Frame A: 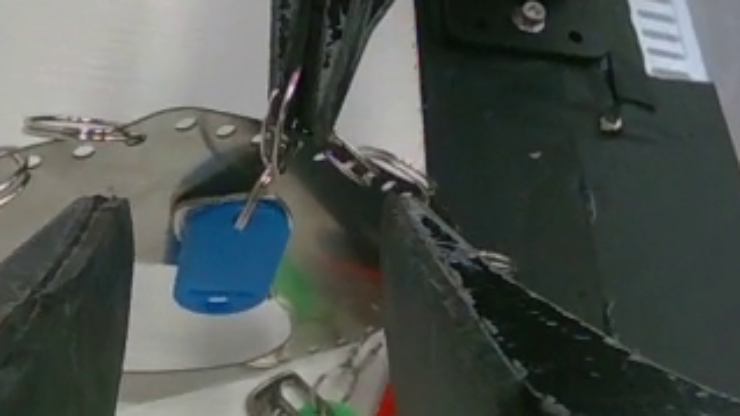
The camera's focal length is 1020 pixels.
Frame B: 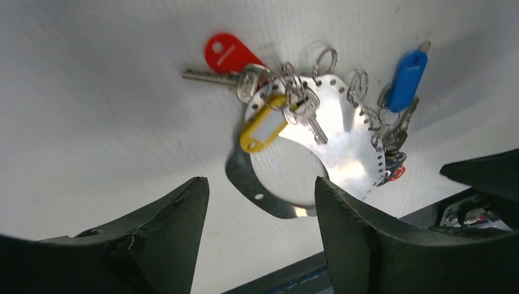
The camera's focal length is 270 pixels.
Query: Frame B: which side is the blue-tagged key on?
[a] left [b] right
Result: b
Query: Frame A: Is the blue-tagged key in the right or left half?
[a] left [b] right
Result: a
